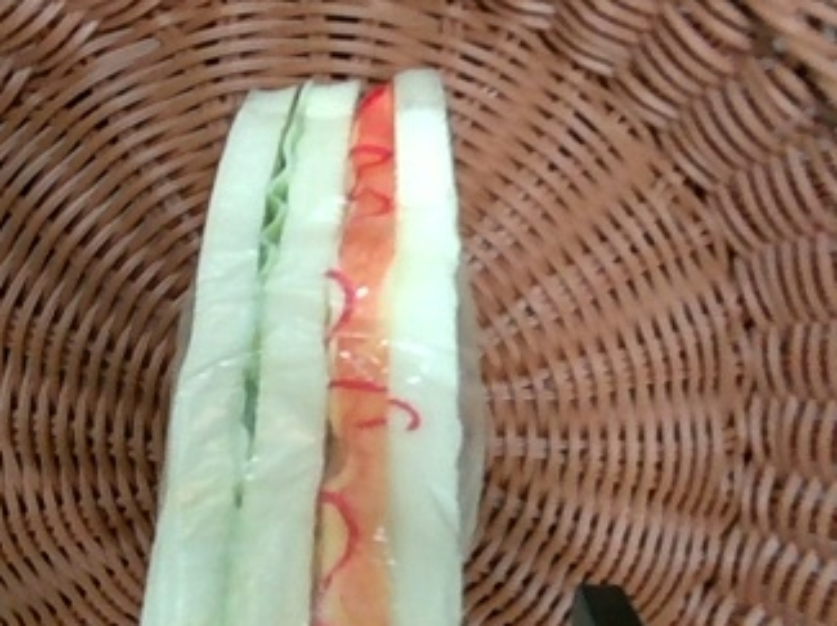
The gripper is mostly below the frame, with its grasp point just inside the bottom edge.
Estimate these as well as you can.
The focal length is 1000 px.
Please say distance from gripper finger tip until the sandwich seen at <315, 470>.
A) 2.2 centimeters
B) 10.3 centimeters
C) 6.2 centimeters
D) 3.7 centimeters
A) 2.2 centimeters
